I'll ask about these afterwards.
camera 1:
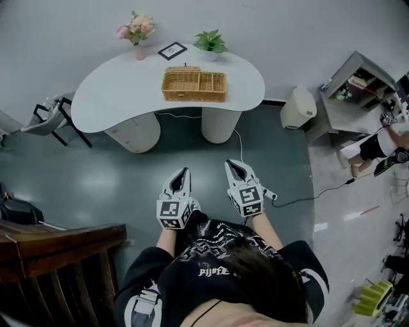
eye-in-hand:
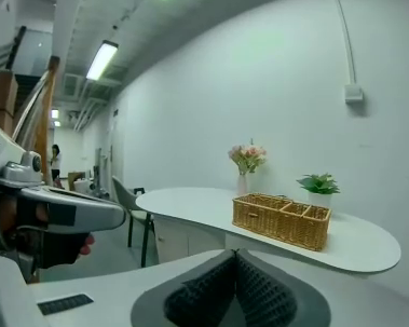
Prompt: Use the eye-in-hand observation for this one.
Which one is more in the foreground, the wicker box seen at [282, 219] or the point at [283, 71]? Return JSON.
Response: {"result": "wicker box seen at [282, 219]"}

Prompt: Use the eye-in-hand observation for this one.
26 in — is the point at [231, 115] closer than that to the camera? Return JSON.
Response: {"result": false}

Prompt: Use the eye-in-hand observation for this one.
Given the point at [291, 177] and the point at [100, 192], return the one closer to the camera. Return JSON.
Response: {"result": "point at [291, 177]"}

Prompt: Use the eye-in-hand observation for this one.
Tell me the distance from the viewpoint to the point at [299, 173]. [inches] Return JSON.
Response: {"result_in": 32.5}

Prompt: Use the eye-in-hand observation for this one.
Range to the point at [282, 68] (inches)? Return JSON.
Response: {"result_in": 34.9}

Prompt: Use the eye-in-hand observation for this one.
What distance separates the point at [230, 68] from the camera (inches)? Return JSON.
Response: {"result_in": 46.8}

